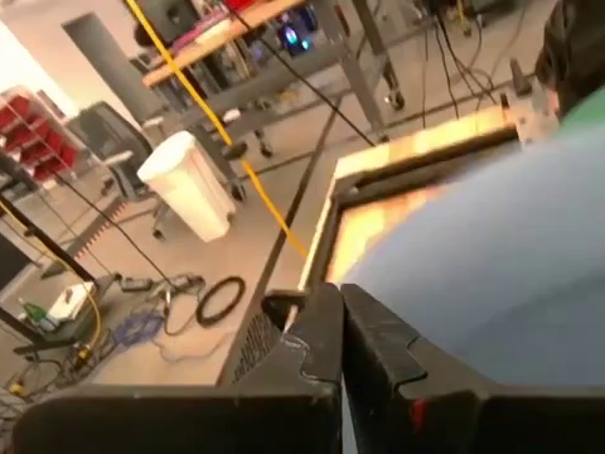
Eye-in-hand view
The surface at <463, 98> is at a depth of 2.47 metres.
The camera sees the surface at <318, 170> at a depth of 2.72 metres.
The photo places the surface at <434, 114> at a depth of 2.50 metres.
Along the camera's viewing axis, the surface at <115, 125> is 3.05 metres out.
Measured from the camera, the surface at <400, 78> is 3.27 metres away.
